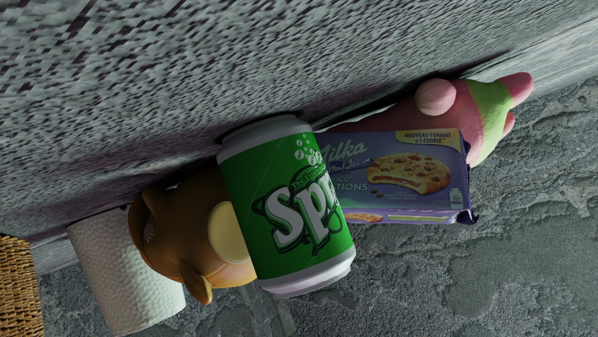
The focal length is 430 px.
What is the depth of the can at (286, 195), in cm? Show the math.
Edges: (257, 122), (316, 289)
Physical span ≈ 15.4 cm
Span in the image = sqrt((316 - 257)^2 + (289 - 122)^2) = 177 px
Distance = focal length * physical span / span in the image = 430 * 15.4 / 177 = 37.4 cm
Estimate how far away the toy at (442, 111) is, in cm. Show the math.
Edges: (326, 131), (515, 118)
Physical span ≈ 21.9 cm
Span in the image = sqrt((515 - 326)^2 + (131 - 118)^2) = 189 px
Distance = focal length * physical span / span in the image = 430 * 21.9 / 189 = 49.8 cm
